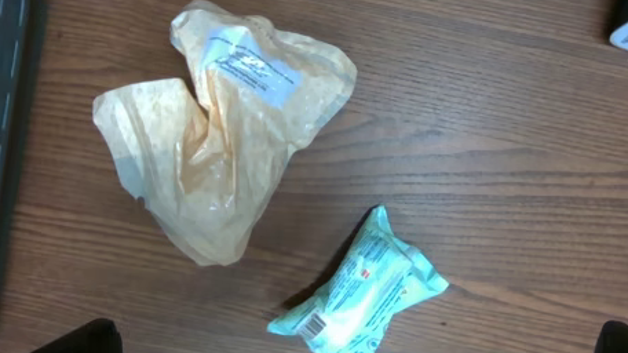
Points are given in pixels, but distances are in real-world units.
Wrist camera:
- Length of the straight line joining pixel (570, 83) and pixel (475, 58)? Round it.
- About 3 inches.
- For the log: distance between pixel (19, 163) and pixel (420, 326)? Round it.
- About 14 inches.
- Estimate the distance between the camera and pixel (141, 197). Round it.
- About 13 inches.
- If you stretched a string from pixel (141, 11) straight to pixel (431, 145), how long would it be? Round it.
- About 10 inches.
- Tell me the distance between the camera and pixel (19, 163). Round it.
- About 15 inches.
